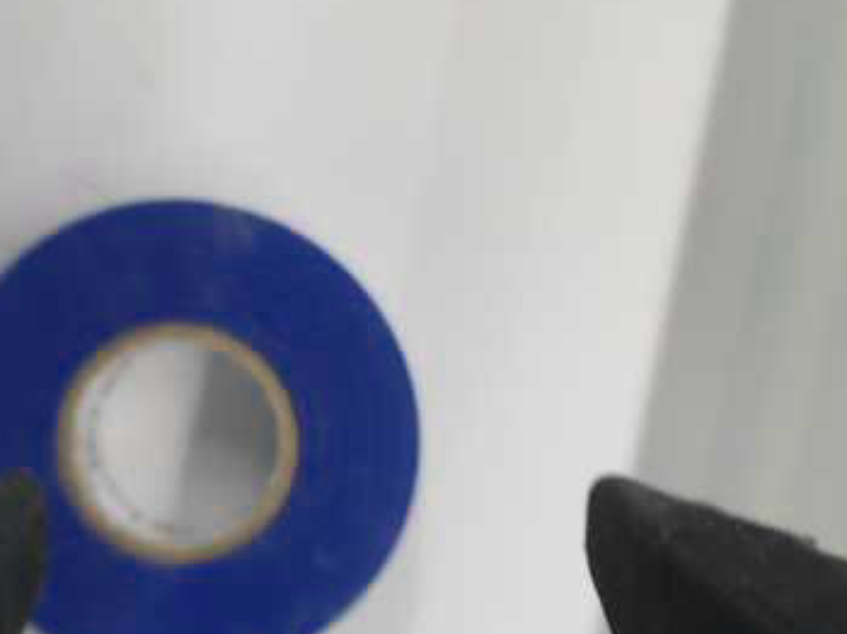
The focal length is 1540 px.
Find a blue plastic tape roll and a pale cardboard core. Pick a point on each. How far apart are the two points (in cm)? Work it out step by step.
Blue plastic tape roll: pixel (192, 262), depth ~ 23.5 cm
Pale cardboard core: pixel (175, 444), depth ~ 24.8 cm
Gap across the image ~ 2.8 cm
Depth gap = 24.8 - 23.5 = 1.3 cm
Distance = sqrt(gap across the image**2 + depth gap**2) = sqrt(2.8**2 + 1.3**2) = 3.1 cm
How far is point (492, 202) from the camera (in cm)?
25.5
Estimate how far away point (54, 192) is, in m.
0.26
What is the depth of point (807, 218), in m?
0.25
